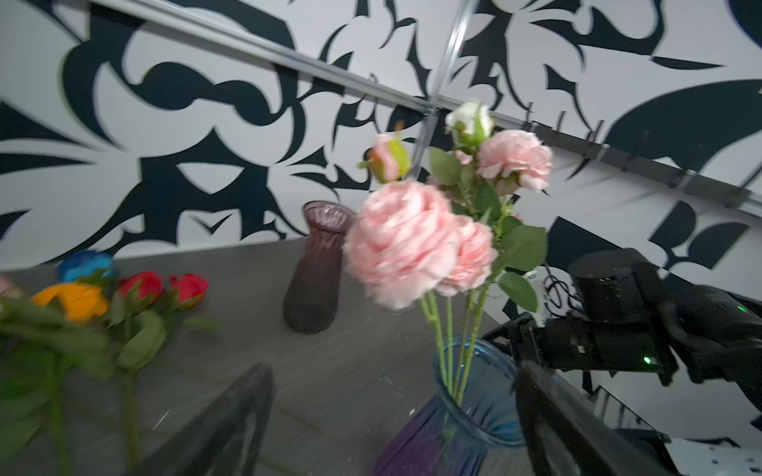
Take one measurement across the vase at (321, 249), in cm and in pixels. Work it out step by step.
Physical size ≈ 22.8 cm
Opposite edges: (304, 332), (331, 203)
Size in the image = √((331 − 304)² + (332 − 203)²) = 132 px
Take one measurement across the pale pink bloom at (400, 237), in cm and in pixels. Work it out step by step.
Physical size ≈ 5.9 cm
Opposite edges: (367, 200), (439, 281)
Size in the image = √((439 − 367)² + (281 − 200)²) = 108 px
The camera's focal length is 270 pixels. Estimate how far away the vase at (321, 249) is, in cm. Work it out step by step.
Distance from the camera = focal length × physical size / size in the image = 270 × 22.8 / 132 = 46.6 cm
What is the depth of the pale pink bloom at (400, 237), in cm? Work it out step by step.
Distance from the camera = focal length × physical size / size in the image = 270 × 5.9 / 108 = 14.8 cm
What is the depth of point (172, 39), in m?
0.443
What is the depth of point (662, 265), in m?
0.534
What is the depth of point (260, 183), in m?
0.655
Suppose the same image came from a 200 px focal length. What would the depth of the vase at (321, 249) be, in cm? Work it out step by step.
Distance from the camera = focal length × physical size / size in the image = 200 × 22.8 / 132 = 34.5 cm
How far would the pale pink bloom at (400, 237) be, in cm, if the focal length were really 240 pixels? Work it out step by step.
Distance from the camera = focal length × physical size / size in the image = 240 × 5.9 / 108 = 13.1 cm
